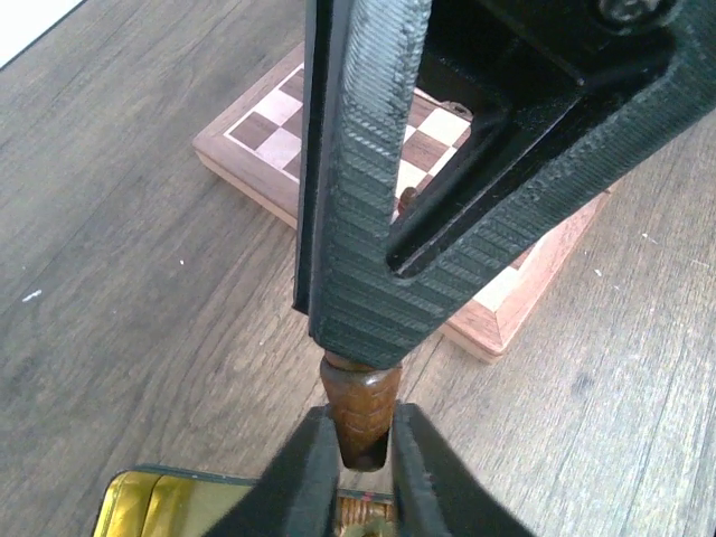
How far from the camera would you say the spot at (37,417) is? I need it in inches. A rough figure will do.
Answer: 12 inches.
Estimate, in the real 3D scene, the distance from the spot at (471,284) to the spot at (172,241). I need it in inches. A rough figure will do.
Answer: 13 inches.
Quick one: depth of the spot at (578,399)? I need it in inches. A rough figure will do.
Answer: 11 inches.
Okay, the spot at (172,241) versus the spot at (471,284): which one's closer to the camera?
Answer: The spot at (471,284).
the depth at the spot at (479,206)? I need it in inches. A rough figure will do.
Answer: 3 inches.
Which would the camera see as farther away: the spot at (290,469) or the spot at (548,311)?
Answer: The spot at (548,311).
